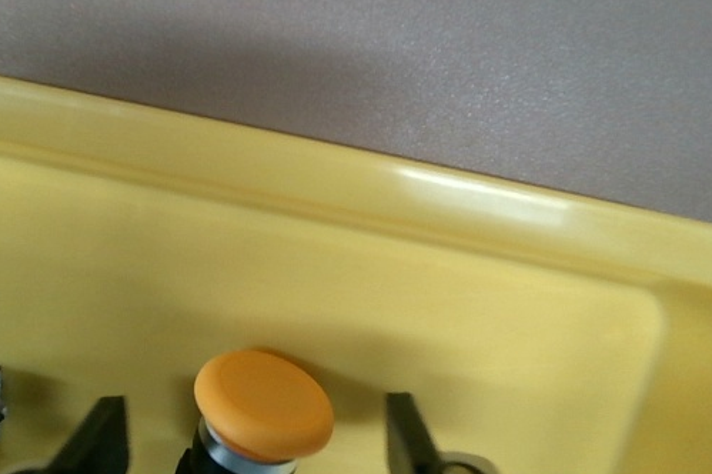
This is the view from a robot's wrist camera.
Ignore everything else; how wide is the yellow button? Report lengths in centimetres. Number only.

3.8

